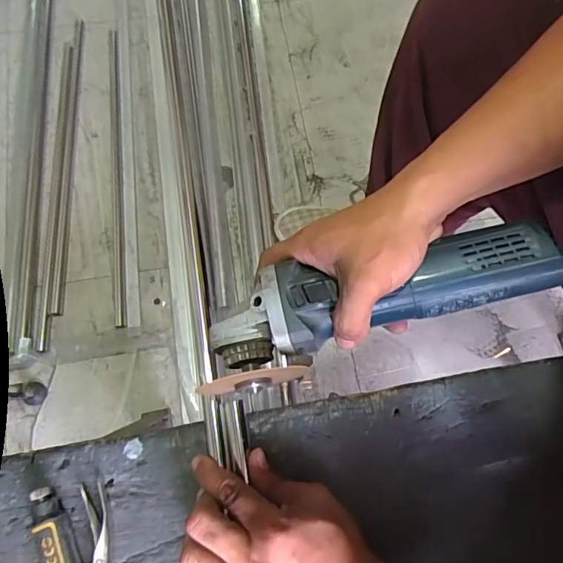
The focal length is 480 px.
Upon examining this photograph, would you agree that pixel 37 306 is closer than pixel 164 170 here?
Yes

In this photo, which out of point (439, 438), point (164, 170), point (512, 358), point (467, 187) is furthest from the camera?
point (164, 170)

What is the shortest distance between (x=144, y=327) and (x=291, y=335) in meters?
0.534

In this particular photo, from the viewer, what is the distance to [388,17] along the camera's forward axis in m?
1.054

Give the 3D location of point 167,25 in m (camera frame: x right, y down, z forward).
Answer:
(-0.244, -0.545, 1.021)

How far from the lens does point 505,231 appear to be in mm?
365

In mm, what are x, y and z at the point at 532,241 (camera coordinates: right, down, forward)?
(187, -29, 356)

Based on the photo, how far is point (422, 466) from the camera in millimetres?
419

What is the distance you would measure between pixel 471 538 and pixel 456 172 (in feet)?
0.980

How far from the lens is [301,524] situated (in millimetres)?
345

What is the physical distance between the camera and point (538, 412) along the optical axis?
1.407ft

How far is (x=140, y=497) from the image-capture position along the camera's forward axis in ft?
1.332

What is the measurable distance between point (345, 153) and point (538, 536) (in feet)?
2.449

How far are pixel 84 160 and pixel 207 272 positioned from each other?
33.6 centimetres

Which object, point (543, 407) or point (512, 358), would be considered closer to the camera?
point (543, 407)

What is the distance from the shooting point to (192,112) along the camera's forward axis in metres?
0.979

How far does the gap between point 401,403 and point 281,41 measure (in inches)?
35.08

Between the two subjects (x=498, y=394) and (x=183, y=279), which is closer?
(x=498, y=394)

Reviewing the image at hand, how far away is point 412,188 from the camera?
336mm

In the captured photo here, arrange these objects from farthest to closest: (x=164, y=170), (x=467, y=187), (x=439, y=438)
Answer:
(x=164, y=170)
(x=439, y=438)
(x=467, y=187)

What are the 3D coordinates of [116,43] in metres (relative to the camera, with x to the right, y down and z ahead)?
(-0.350, -0.506, 1.020)

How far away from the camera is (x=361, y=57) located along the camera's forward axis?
40.37 inches

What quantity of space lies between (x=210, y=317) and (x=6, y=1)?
83.3 cm
